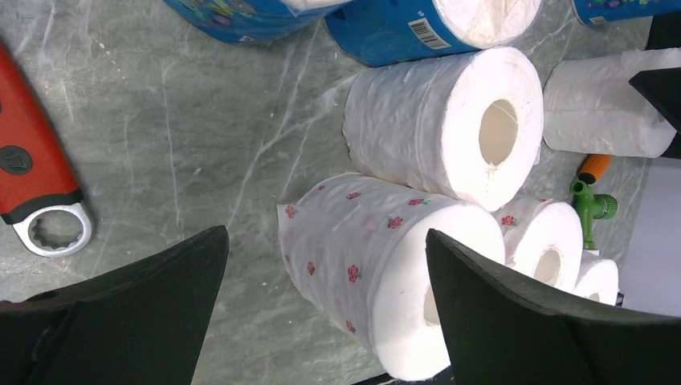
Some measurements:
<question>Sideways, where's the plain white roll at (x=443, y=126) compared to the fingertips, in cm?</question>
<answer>6.2 cm to the right</answer>
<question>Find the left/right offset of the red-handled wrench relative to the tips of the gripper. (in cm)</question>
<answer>14.4 cm to the left</answer>
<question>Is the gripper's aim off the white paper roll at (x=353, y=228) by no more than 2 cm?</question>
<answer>no</answer>
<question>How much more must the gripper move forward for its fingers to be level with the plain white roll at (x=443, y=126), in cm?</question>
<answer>6.9 cm</answer>
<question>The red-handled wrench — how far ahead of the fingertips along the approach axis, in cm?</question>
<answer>3.0 cm</answer>
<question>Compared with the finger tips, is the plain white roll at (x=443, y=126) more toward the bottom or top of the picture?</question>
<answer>top</answer>
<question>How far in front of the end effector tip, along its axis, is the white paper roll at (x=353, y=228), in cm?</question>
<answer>3.0 cm</answer>
